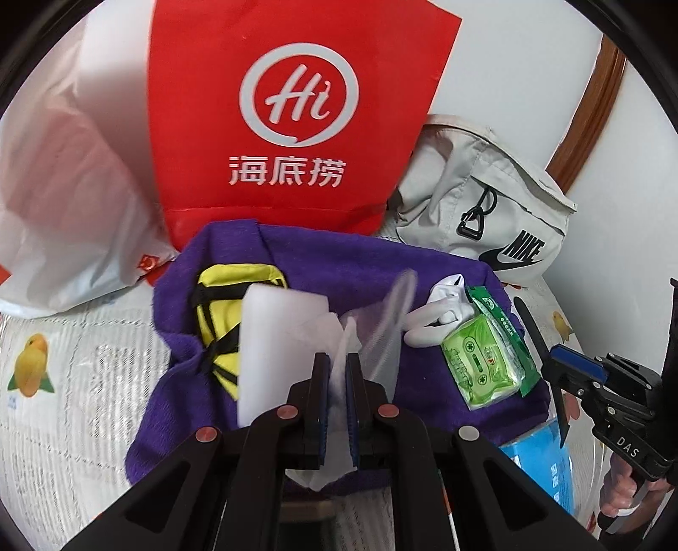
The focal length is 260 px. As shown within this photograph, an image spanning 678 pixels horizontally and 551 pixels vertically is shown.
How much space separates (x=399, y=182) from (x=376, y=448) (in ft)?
0.864

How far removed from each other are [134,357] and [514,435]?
0.314 meters

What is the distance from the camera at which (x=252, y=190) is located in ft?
0.656

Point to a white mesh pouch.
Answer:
[385,340]

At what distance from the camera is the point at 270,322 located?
141 millimetres

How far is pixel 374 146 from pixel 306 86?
0.080 metres

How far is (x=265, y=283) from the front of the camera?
0.200 m

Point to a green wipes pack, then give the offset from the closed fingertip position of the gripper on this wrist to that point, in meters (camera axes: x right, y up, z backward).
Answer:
(483, 365), offset (0.127, -0.025, -0.059)

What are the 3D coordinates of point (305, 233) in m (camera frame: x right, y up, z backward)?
(-0.027, 0.056, -0.234)

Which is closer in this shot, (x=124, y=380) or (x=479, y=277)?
(x=124, y=380)

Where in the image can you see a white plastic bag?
(64,191)

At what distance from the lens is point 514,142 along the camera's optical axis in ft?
1.134

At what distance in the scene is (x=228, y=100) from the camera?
131 millimetres

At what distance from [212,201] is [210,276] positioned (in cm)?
7.2

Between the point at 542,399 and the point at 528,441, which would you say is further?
the point at 542,399

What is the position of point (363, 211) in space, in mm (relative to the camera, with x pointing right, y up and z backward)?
(29, 84, -255)

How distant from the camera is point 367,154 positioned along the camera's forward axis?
0.654 feet

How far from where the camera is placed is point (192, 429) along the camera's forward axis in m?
0.126

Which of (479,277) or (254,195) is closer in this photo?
(254,195)

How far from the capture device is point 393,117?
0.570ft

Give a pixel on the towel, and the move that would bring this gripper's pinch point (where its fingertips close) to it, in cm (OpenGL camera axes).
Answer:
[322, 263], offset (-1.1, 6.5, -11.8)
